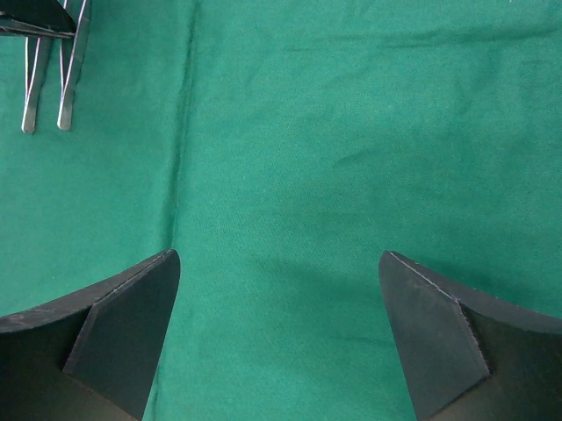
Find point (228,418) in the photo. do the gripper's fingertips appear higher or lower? Higher
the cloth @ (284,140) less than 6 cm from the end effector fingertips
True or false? False
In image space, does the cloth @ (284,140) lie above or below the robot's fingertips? Above
